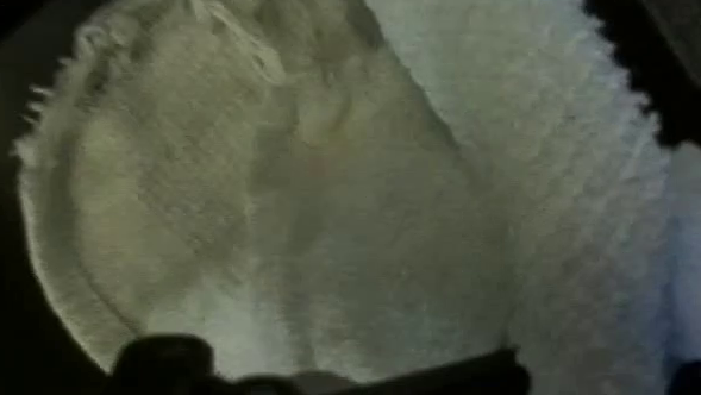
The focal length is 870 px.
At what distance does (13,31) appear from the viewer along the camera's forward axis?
0.273 meters

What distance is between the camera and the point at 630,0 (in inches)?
12.14

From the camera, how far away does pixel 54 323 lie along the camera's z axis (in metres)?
0.269

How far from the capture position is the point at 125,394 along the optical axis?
11.5 cm

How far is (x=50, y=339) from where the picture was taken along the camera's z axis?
0.269 m

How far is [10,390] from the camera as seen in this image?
26.6cm

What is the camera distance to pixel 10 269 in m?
0.269
